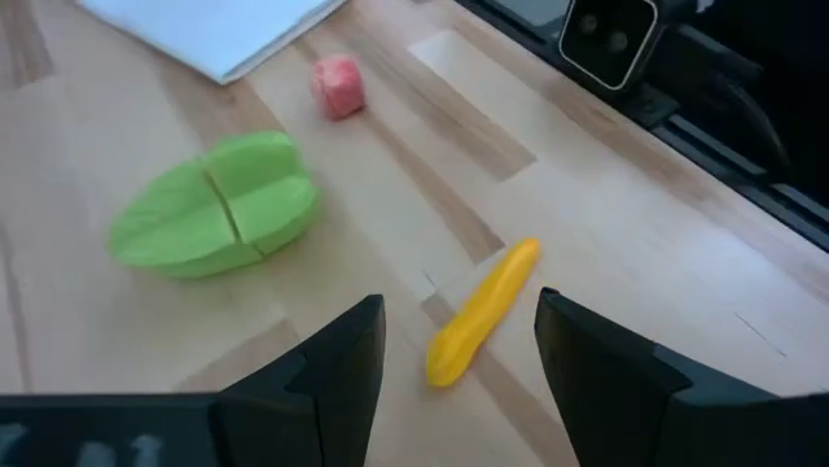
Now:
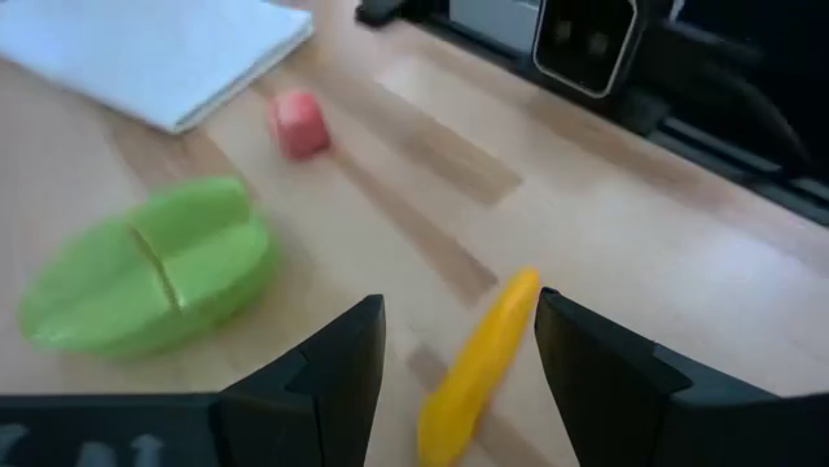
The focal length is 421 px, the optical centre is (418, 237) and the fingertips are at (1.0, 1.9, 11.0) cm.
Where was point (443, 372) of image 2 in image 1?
[452, 315]
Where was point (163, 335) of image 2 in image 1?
[223, 262]
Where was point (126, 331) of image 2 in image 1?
[194, 256]
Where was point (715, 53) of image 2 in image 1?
[721, 63]
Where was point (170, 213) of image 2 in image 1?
[235, 162]
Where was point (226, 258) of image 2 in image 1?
[279, 204]
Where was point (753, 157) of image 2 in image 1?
[742, 159]
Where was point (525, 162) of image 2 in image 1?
[539, 143]
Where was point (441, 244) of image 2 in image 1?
[457, 208]
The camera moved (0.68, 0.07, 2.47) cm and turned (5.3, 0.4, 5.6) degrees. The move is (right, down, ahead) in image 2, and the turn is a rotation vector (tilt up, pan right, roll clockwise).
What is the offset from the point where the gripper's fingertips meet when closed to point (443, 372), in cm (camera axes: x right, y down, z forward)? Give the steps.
Match in image 1: (452, 315)
Lens distortion: small
Without the rotation = (452, 315) rotated by (-5.3, -0.4, -5.6) degrees = (459, 352)
Disparity in y = 352 - 372 = -20 px
Pixels from centre = 352 - 237 = 115 px
Depth = (focal length * move down - pixels from centre * move ahead) / disparity = (421 * 0.07 - 115 * 2.47) / (-20) = (29.47 - 284.05) / (-20) = -254.58 / (-20) = 12.7 cm
Right of the camera = (x - centre x) * depth / focal length = (443 - 418) * 12.7 / 421 = 0.8 cm
Down from the camera = (y - centre y) * depth / focal length = (372 - 237) * 12.7 / 421 = 4.1 cm
Offset = (right, down, depth) - fingertips = (0.8, 4.1, 12.7) - (1.0, 1.9, 11.0) = (-0.2, 2.2, 1.7) cm
Between the fingers? no
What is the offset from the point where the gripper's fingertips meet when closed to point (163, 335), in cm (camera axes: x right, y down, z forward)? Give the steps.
Match in image 1: (223, 262)
Lens distortion: small
Without the rotation = (223, 262) rotated by (-5.3, -0.4, -5.6) degrees = (222, 321)
Disparity in x = 222 - 163 = 59 px
Pixels from centre = 222 - 418 = -196 px
Depth = (focal length * move right - pixels from centre * move ahead) / disparity = (421 * 0.68 - (-196) * 2.47) / 59 = (286.28 - (-484.12)) / 59 = 770.4 / 59 = 13.1 cm
Right of the camera = (x - centre x) * depth / focal length = (163 - 418) * 13.1 / 421 = -7.9 cm
Down from the camera = (y - centre y) * depth / focal length = (335 - 237) * 13.1 / 421 = 3.0 cm
Offset = (right, down, depth) - fingertips = (-7.9, 3.0, 13.1) - (1.0, 1.9, 11.0) = (-8.9, 1.1, 2.1) cm
Between the fingers? no
